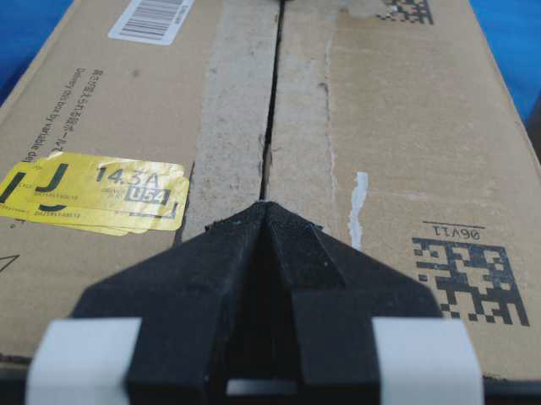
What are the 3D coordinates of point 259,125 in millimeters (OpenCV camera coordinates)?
(-1, -30, 216)

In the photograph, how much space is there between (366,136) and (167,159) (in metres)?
0.079

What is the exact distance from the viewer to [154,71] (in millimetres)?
235

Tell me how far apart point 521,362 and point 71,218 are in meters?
0.155

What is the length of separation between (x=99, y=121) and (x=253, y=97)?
0.209ft

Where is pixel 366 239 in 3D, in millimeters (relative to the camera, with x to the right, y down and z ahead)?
(37, 14, 187)

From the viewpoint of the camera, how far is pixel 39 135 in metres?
0.202

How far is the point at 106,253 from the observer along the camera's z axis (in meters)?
0.179

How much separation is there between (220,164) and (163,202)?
0.084 ft

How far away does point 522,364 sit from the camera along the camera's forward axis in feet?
0.556

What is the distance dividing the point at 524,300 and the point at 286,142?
0.332 ft

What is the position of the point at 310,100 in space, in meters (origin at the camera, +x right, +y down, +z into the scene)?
(0.021, -0.042, 0.229)

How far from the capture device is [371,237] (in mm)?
188

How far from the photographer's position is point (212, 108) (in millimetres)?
221

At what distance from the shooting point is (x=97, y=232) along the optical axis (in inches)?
7.19

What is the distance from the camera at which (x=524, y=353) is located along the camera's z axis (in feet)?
0.562

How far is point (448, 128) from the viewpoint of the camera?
222mm

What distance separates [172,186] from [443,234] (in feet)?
0.319
